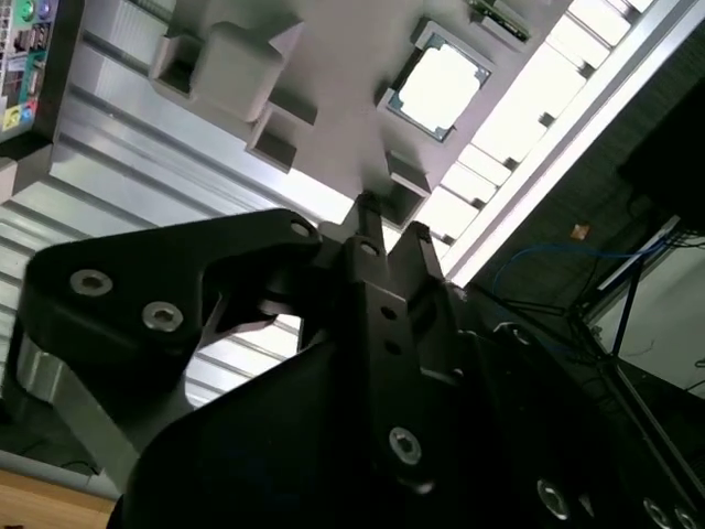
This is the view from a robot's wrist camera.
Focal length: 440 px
**Estimate the camera's range to the cpu @ (441, 81). Answer in cm. Don't use digits.**
Twenty-eight centimetres.

**What distance is the point at (232, 356) from the camera at? Answer in cm. Don't use digits.**
Forty-four centimetres.

**Distance from the point at (449, 154) to the cpu @ (441, 81)? Answer in cm. Don't use digits.**
Six centimetres.

